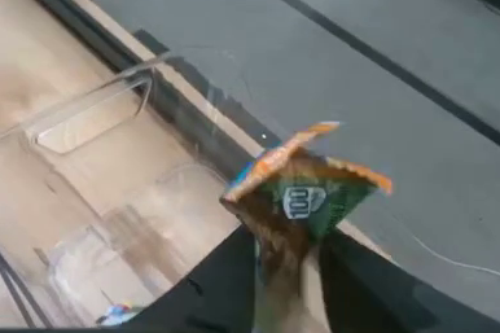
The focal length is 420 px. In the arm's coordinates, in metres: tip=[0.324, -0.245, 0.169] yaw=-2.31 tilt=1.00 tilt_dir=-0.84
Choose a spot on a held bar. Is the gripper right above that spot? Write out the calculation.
Held bar: pixel (305, 193)
Where the gripper would land: (288, 241)
Error right in the picture ~ -0.001 m
Error up in the picture ~ 0.003 m
Picture right, in the arm's axes = (cos(yaw), sin(yaw)) = (cos(-2.31), sin(-2.31)) = (-0.674, -0.739)
Picture up, in the arm's axes = (-sin(yaw), cos(yaw)) = (0.739, -0.674)
Move = error right * picture right + error up * picture up = -0.001 * (-0.674, -0.739) + 0.003 * (0.739, -0.674) = (0.003, -0.001) m
Target = tip + move = (0.324, -0.245) + (0.003, -0.001) = (0.327, -0.246) m
Distance to move = sqrt(0.003**2 + (-0.001)**2) = 0.003 m
Lined up (within 0.02 m)? 0.003 < 0.02, so yes
